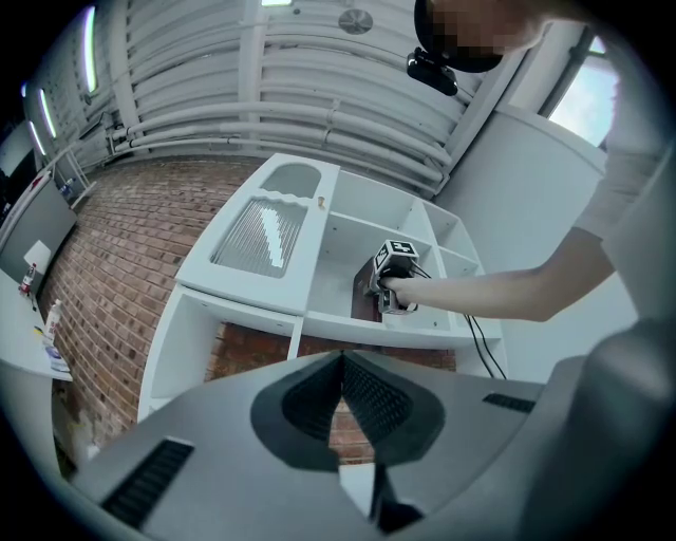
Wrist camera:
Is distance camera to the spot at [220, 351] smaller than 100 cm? yes
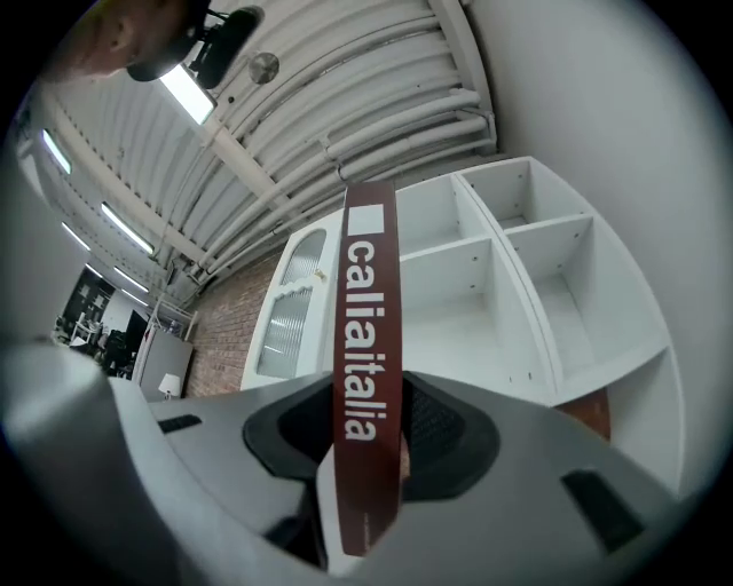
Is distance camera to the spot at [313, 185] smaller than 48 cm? no
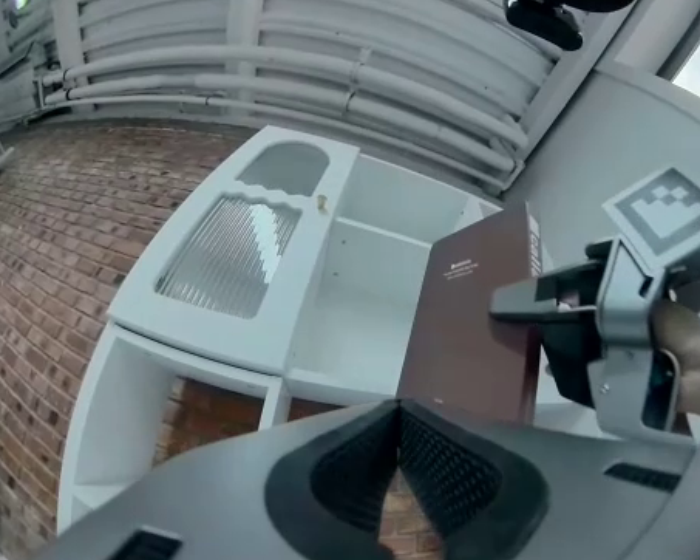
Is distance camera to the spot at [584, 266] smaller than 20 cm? yes
